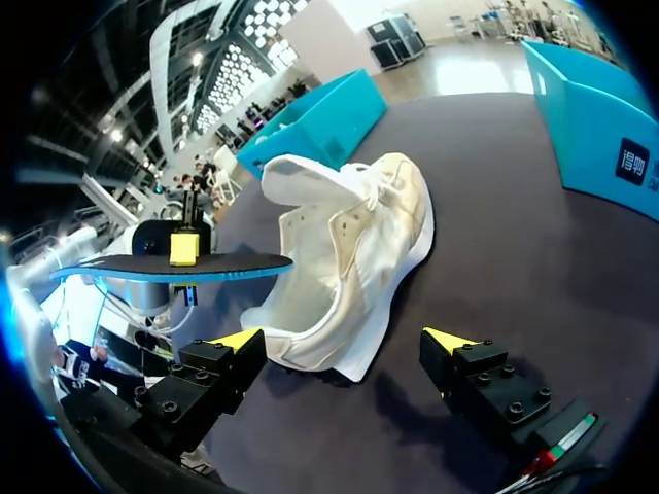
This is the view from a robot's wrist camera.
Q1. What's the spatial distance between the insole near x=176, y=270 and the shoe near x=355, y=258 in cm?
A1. Roughly 13.1 cm.

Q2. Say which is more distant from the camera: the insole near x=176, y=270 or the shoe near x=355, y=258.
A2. The shoe.

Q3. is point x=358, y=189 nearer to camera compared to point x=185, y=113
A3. Yes.

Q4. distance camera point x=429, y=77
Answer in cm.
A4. Roughly 247.7 cm.

